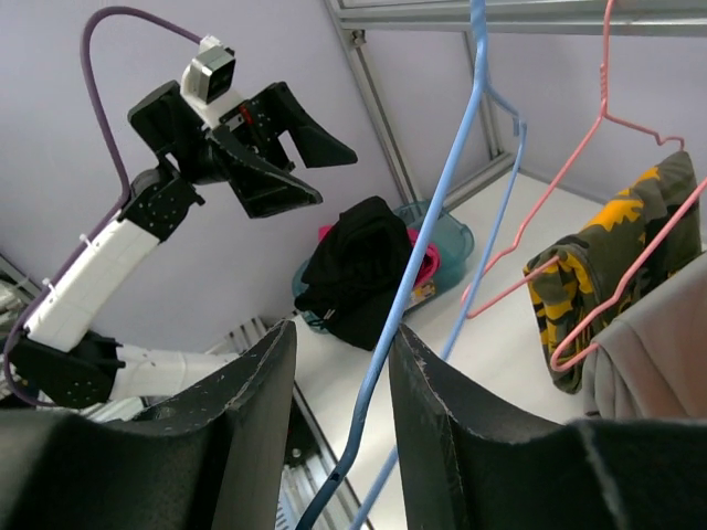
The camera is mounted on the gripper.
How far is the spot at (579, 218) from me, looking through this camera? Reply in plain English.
Close to 86.2 cm.
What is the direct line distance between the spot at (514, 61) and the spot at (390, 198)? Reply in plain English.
Looks like 38.3 cm.
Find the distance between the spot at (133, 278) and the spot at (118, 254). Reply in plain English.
Straight line: 40.1 cm.
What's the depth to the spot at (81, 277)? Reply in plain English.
About 49.0 cm from the camera.
